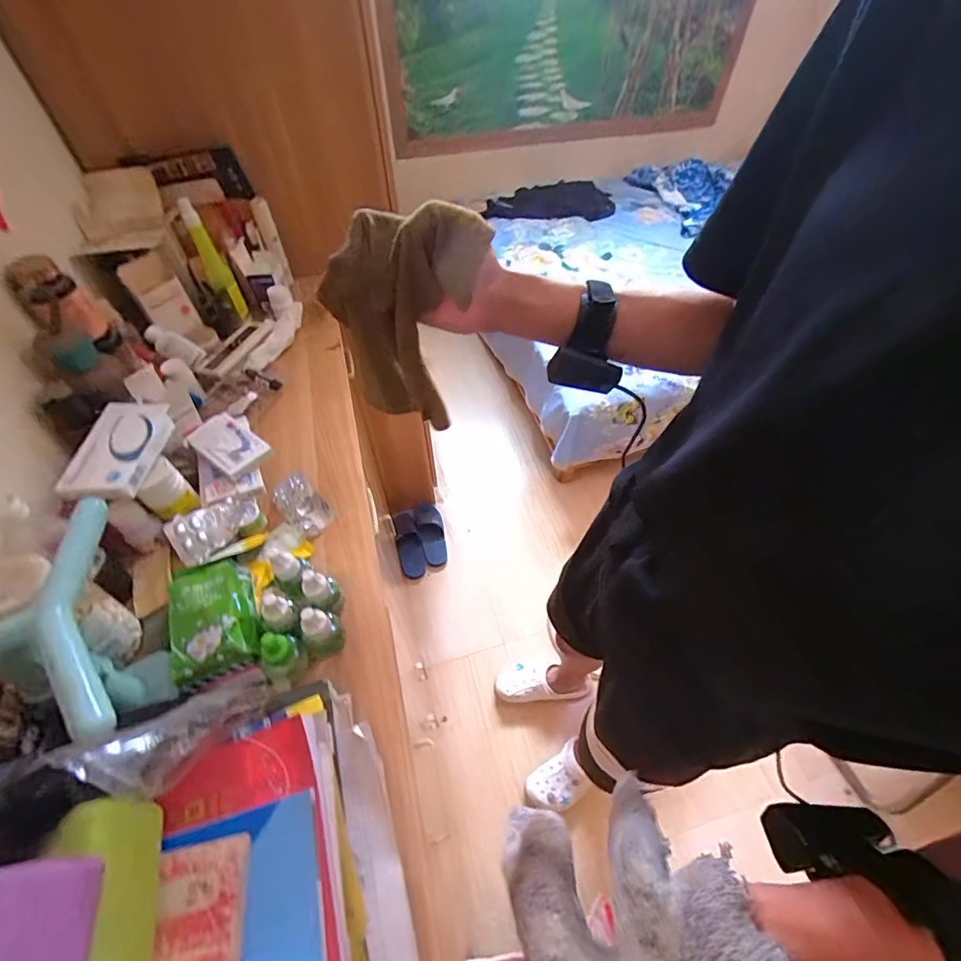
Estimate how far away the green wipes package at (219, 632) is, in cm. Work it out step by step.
Edge pixels: (211, 563), (211, 680)
Real size: about 12.9 cm
Apparent size = 680 - 563 = 117 px
Focal length: about 450 px
Depth = focal length * real size / apparent size = 450 * 12.9 / 117 = 49.6 cm
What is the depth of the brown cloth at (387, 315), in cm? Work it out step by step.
Edge pixels: (433, 201), (384, 413)
Real size: about 24.3 cm
Apparent size = sqrt((433 - 384)^2 + (413 - 201)^2) = 218 px
Depth = focal length * real size / apparent size = 450 * 24.3 / 218 = 50.2 cm
